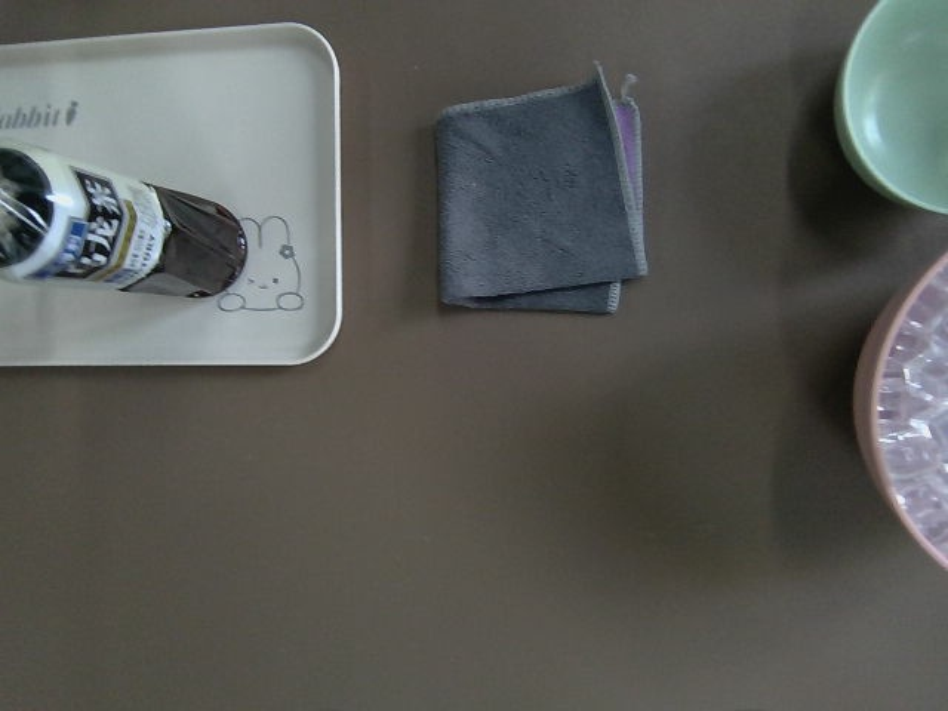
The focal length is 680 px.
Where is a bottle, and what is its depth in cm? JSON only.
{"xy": [80, 222], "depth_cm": 30.6}
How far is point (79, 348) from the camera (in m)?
0.479
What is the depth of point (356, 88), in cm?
44.5
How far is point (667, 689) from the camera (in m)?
0.434
